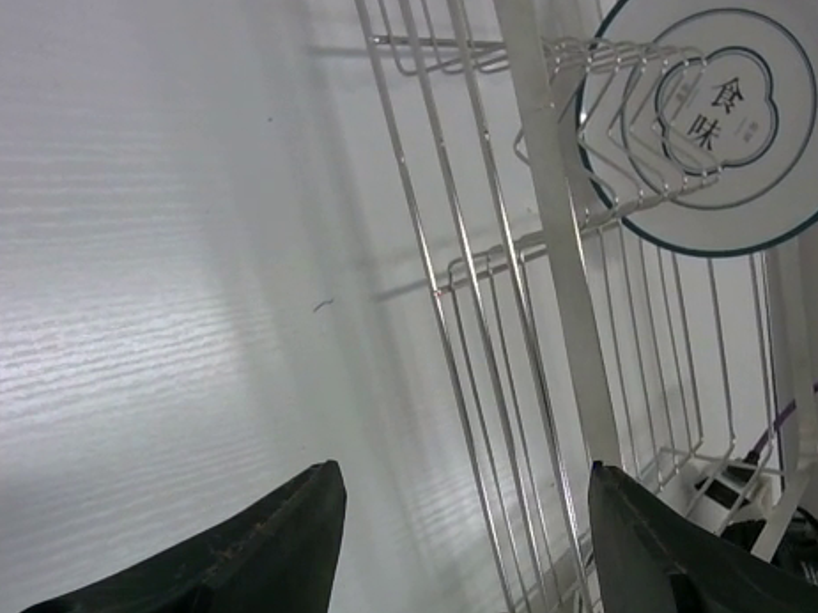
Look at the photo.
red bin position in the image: Red bin not found.
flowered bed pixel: No flowered bed in view.
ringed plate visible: Yes.
